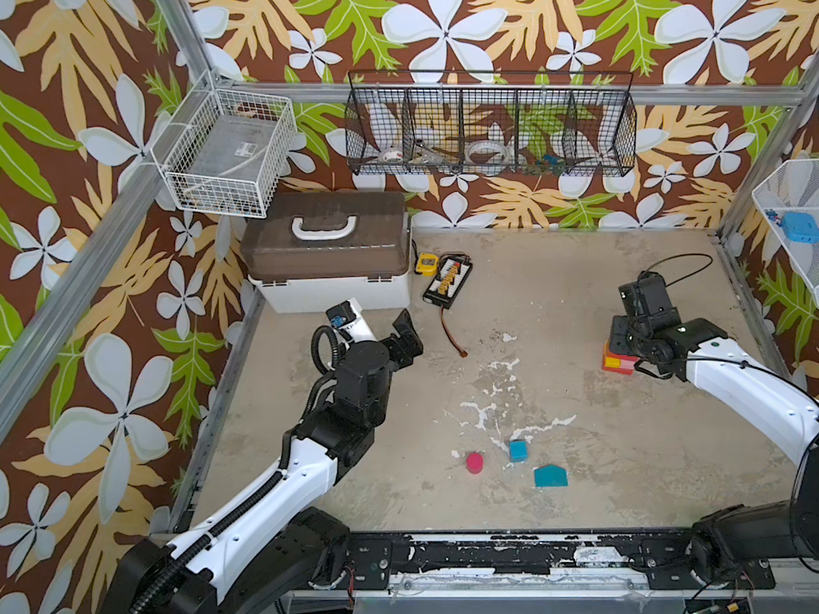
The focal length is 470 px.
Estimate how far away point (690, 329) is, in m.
0.631
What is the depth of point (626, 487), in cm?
83.6
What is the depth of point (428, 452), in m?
0.875
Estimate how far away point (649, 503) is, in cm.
82.3
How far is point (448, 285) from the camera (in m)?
1.099
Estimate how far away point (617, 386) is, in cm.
95.7
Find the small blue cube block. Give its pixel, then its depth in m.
(520, 450), 0.869 m
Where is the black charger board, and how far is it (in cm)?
(455, 268), 112.8 cm
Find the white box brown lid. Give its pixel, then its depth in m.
(365, 245), 0.890 m
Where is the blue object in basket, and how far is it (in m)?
(803, 227), 0.874 m
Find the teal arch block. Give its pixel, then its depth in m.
(546, 476), 0.851 m
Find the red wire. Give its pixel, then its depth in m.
(463, 352), 1.001 m
